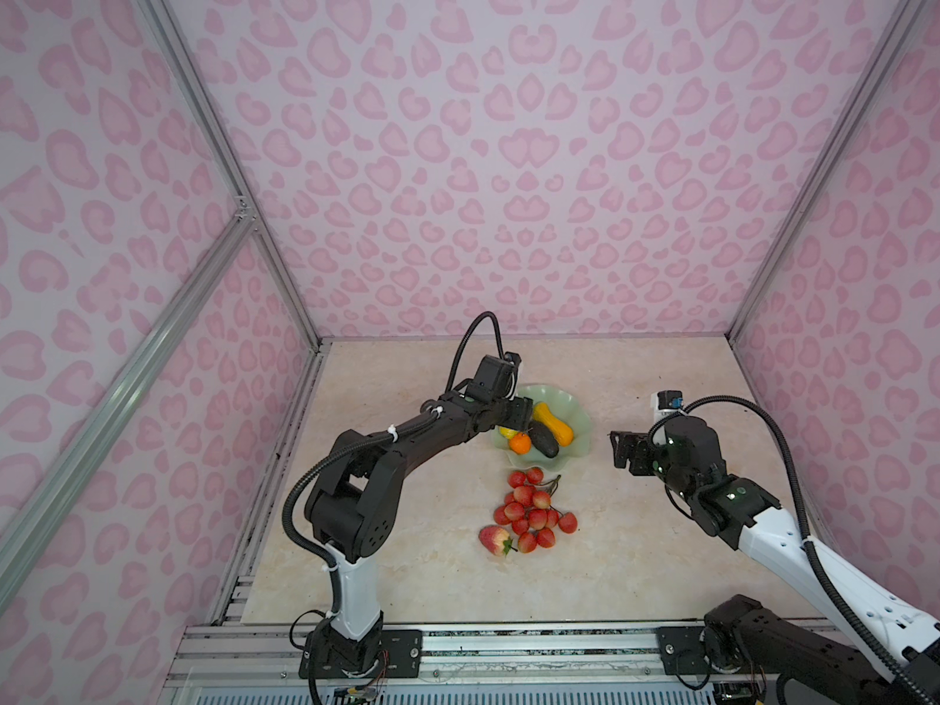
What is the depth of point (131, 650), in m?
0.678
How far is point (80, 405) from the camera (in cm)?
59.8
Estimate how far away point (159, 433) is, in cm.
73.4
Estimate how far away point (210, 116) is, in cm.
80.4
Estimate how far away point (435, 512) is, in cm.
92.0
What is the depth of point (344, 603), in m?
0.589
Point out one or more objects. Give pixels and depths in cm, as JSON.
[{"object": "red fake strawberry", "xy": [497, 540], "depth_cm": 83.4}, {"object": "diagonal aluminium frame bar", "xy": [181, 301], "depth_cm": 74.7}, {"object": "red fake grape bunch", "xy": [527, 509], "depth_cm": 86.7}, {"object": "aluminium base rail", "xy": [490, 657], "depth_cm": 75.5}]
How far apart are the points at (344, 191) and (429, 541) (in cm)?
75.8
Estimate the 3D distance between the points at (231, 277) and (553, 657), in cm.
97.3
